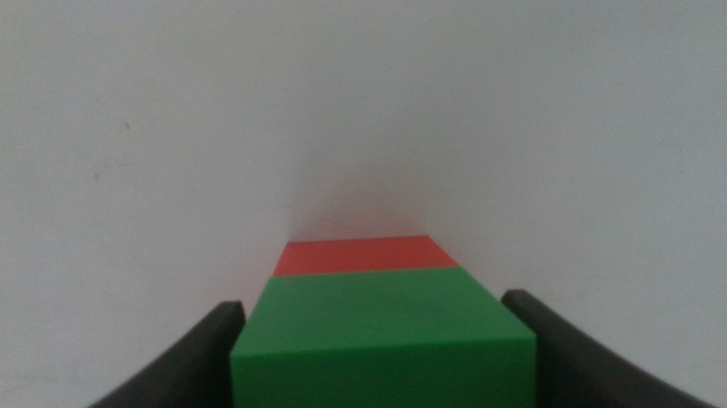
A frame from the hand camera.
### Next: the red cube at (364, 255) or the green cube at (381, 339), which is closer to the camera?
green cube

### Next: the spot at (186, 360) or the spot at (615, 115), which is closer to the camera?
spot at (186, 360)

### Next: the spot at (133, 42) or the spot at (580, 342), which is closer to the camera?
spot at (580, 342)

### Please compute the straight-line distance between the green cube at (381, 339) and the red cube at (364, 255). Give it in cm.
6.5

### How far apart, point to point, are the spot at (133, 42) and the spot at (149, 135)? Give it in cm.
3.0

